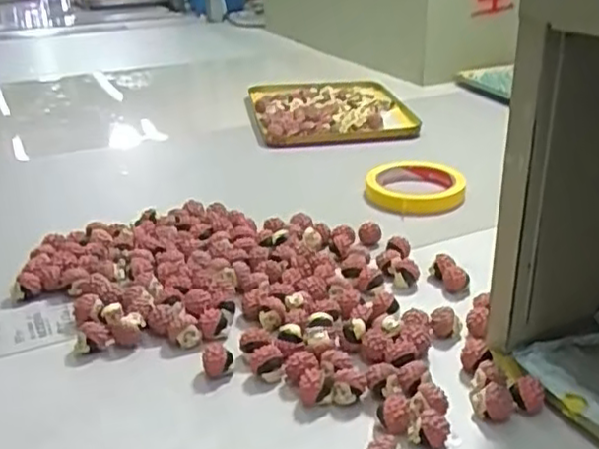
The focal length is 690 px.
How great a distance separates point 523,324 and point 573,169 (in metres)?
0.098

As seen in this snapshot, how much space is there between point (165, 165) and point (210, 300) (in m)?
0.355

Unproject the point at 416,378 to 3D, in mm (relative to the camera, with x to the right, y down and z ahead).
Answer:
(68, 89, 396)

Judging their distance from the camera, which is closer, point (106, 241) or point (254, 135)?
point (106, 241)

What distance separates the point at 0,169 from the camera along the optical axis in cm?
95.0

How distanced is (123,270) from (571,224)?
1.084 ft

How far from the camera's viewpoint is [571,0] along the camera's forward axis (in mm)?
340

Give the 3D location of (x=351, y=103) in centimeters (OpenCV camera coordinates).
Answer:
(6.9, -16.1, 91.6)

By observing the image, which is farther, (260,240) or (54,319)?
(260,240)

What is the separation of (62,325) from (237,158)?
1.250 feet

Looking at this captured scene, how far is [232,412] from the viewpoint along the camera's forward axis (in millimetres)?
405

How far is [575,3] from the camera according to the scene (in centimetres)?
34.2

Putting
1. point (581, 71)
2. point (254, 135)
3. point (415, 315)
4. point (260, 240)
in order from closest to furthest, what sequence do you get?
point (581, 71) < point (415, 315) < point (260, 240) < point (254, 135)

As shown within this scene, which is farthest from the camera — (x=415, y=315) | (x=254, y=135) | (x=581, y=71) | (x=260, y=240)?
(x=254, y=135)

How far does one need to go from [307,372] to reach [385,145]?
0.474 m

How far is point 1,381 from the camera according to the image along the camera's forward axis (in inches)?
17.51

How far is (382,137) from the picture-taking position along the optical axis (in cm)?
84.4

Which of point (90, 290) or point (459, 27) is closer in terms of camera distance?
point (90, 290)

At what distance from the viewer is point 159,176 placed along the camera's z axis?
810 mm

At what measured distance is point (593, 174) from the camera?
414 mm

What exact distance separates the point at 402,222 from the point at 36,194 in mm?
554

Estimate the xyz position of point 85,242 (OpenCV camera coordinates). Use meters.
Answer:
(-0.175, 0.015, 0.573)

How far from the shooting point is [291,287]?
49.2 centimetres
